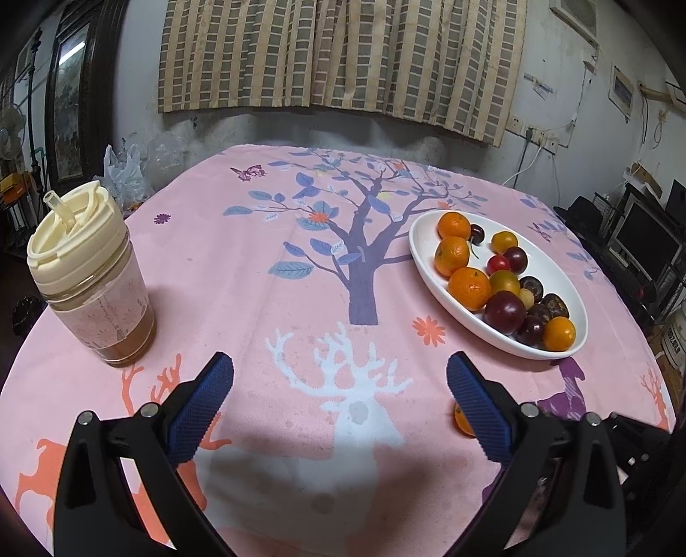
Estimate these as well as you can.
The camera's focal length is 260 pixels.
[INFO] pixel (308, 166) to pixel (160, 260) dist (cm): 34.5
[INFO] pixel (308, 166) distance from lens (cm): 48.1
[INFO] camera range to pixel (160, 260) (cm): 23.5
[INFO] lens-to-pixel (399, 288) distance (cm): 25.4
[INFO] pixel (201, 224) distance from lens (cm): 29.2
